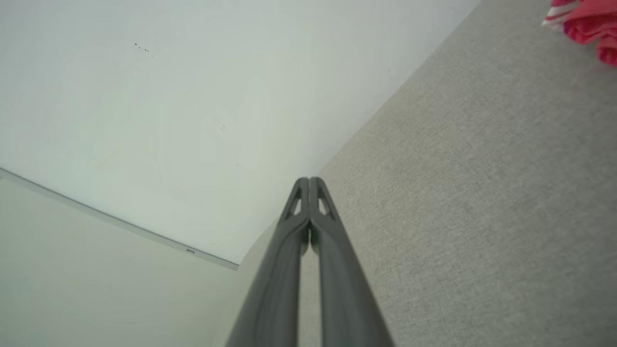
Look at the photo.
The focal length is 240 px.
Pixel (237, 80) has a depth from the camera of sixty centimetres.
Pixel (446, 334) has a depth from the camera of sixteen centimetres.
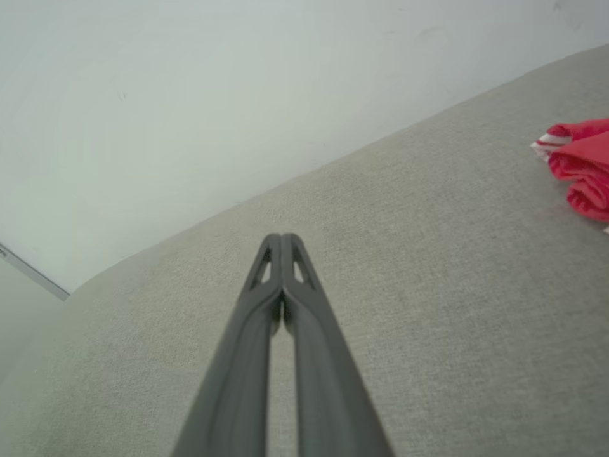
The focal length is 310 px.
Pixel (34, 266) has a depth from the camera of ninety-four centimetres.
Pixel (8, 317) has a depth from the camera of eighty-five centimetres.
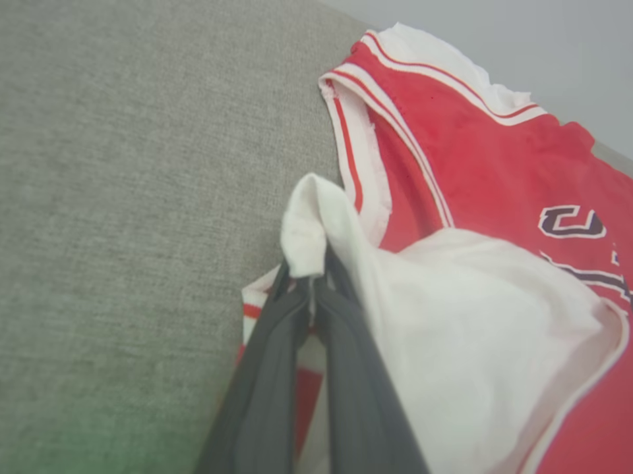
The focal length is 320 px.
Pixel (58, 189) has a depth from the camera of eleven centimetres.
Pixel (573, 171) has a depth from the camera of twenty-two centimetres.
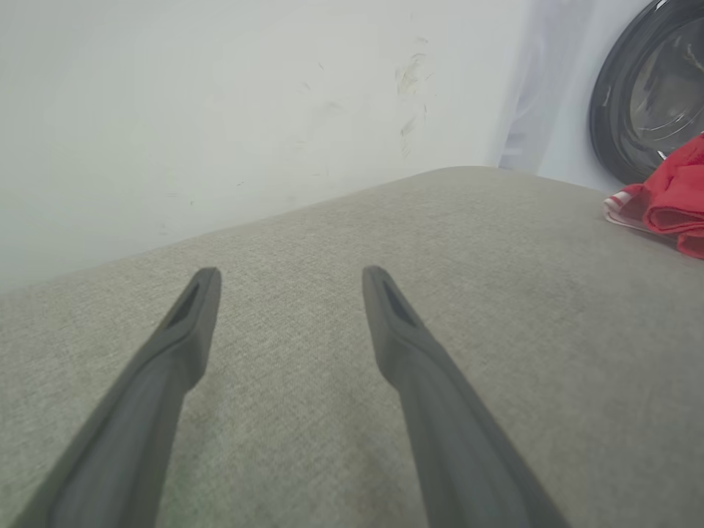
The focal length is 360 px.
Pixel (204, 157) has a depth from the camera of forty centimetres.
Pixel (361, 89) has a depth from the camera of fifty-five centimetres.
